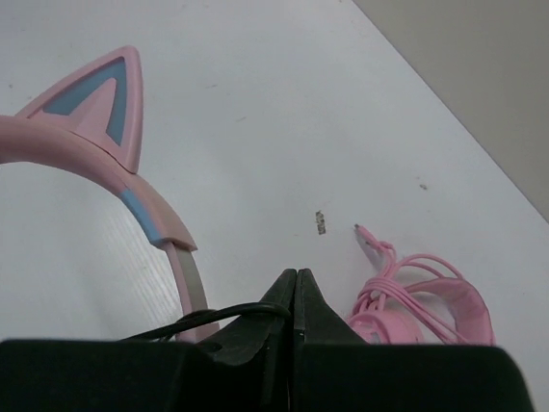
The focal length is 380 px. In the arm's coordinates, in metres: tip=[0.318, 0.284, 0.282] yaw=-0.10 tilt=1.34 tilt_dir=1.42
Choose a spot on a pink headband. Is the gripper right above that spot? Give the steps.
Pink headband: at (82, 129)
Where the gripper would land: (242, 361)
Gap right in the image: about -0.086 m
Gap up in the image: about 0.045 m
Image right, in the arm's axes = (cos(yaw), sin(yaw)) = (cos(-0.10), sin(-0.10)) = (0.995, -0.100)
Image up, in the arm's axes = (-sin(yaw), cos(yaw)) = (0.100, 0.995)
Move = gap right * image right + gap up * image up = -0.086 * (0.995, -0.100) + 0.045 * (0.100, 0.995) = (-0.081, 0.053) m
Goal = tip + move = (0.318, 0.284) + (-0.081, 0.053) = (0.237, 0.337) m
Distance to move = sqrt((-0.081)^2 + 0.053^2) = 0.097 m
Lined up (within 0.02 m)? 0.097 >= 0.02, so no
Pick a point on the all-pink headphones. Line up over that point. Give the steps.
All-pink headphones: at (379, 322)
Where the gripper would land: (242, 361)
Gap right in the image: about 0.113 m
Gap up in the image: about 0.027 m
Image right, in the arm's axes = (cos(yaw), sin(yaw)) = (cos(-0.10), sin(-0.10)) = (0.995, -0.100)
Image up, in the arm's axes = (-sin(yaw), cos(yaw)) = (0.100, 0.995)
Move = gap right * image right + gap up * image up = 0.113 * (0.995, -0.100) + 0.027 * (0.100, 0.995) = (0.115, 0.016) m
Goal = tip + move = (0.318, 0.284) + (0.115, 0.016) = (0.433, 0.300) m
Distance to move = sqrt(0.115^2 + 0.016^2) = 0.116 m
Already lined up (within 0.02 m)? 0.116 >= 0.02, so no
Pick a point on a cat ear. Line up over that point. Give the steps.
Cat ear: at (94, 103)
Where the gripper would land: (242, 361)
Gap right in the image: about -0.083 m
Gap up in the image: about 0.055 m
Image right, in the arm's axes = (cos(yaw), sin(yaw)) = (cos(-0.10), sin(-0.10)) = (0.995, -0.100)
Image up, in the arm's axes = (-sin(yaw), cos(yaw)) = (0.100, 0.995)
Move = gap right * image right + gap up * image up = -0.083 * (0.995, -0.100) + 0.055 * (0.100, 0.995) = (-0.077, 0.063) m
Goal = tip + move = (0.318, 0.284) + (-0.077, 0.063) = (0.241, 0.347) m
Distance to move = sqrt((-0.077)^2 + 0.063^2) = 0.099 m
Already lined up (within 0.02 m)? 0.099 >= 0.02, so no
